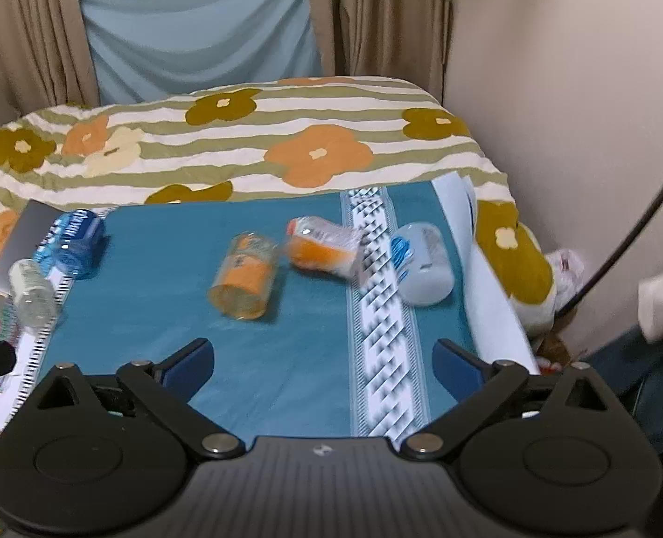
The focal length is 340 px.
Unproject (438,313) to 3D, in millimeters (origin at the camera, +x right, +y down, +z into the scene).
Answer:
(118, 49, 370)

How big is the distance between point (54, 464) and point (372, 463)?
57 mm

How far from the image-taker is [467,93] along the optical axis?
1150mm

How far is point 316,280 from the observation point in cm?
40.4

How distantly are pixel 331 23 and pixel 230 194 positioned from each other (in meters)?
0.981

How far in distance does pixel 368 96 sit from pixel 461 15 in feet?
1.735

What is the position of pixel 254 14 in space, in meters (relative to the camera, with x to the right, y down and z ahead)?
(-0.336, -1.140, 1.222)

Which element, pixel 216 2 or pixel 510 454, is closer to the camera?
pixel 510 454

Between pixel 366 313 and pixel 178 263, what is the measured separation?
9.82 inches

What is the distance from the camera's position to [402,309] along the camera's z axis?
37.6 cm

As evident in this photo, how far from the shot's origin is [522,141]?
34.81 inches

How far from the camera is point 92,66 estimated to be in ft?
3.905

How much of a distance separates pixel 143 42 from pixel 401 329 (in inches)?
67.32

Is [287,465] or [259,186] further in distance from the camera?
[259,186]

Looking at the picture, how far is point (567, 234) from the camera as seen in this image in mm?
751

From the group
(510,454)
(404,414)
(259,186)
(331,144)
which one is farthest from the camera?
(331,144)

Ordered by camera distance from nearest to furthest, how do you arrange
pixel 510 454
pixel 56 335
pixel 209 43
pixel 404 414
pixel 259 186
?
pixel 510 454, pixel 404 414, pixel 56 335, pixel 259 186, pixel 209 43

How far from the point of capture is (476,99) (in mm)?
1092

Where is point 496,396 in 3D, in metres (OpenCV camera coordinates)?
(0.039, 0.030, 0.071)

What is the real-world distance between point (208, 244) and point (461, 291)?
1.071ft

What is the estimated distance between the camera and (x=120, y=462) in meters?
0.045

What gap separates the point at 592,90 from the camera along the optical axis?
1.781 feet

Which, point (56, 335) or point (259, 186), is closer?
point (56, 335)
